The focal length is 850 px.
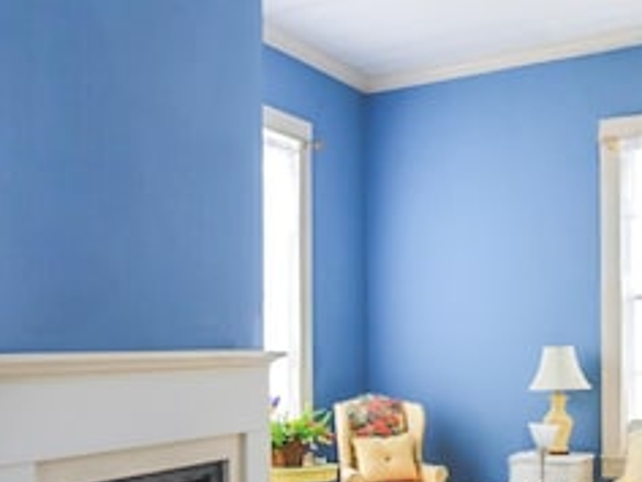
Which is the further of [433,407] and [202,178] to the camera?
[433,407]

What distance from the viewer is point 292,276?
603 cm

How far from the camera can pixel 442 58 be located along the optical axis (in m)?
6.40

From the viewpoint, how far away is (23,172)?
3517 mm

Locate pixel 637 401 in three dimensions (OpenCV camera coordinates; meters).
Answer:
(2.13, 1.07, 5.43)

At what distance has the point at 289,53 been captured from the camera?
6135 millimetres

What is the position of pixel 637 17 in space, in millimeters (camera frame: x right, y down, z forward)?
(2051, -1427, 5507)

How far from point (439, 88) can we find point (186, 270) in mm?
3148

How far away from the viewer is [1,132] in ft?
11.3

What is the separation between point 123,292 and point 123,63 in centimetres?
99

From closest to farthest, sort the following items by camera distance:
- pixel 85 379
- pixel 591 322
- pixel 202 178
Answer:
pixel 85 379 < pixel 202 178 < pixel 591 322

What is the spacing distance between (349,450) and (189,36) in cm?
284

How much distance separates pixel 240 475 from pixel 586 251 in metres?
2.92

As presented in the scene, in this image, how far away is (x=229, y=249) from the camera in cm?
440

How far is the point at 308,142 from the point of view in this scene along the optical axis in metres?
6.21

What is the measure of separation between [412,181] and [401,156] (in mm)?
215

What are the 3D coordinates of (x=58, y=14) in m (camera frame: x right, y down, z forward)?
(-1.02, -0.87, 3.73)

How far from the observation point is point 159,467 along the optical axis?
3.84 m

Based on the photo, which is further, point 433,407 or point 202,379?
point 433,407

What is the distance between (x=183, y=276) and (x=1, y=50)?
3.91ft

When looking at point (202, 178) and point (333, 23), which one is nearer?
point (202, 178)

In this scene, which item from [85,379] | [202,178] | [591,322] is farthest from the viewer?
[591,322]

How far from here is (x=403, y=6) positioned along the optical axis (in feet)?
18.0
